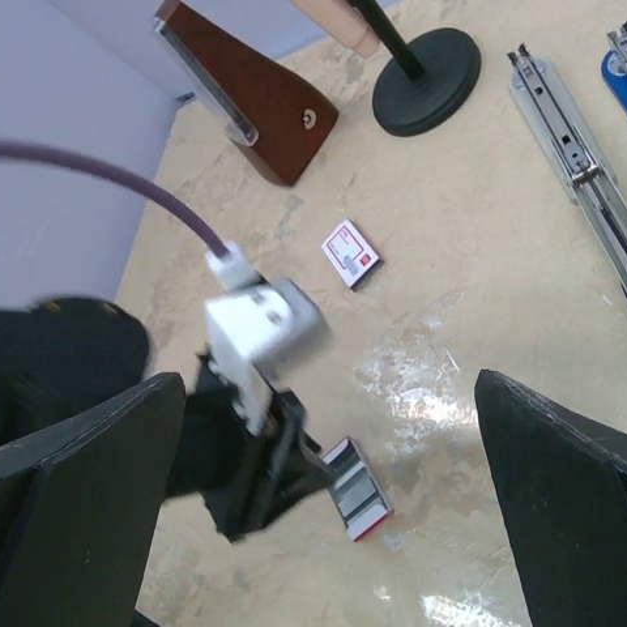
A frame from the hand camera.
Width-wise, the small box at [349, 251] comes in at 3.9 cm.
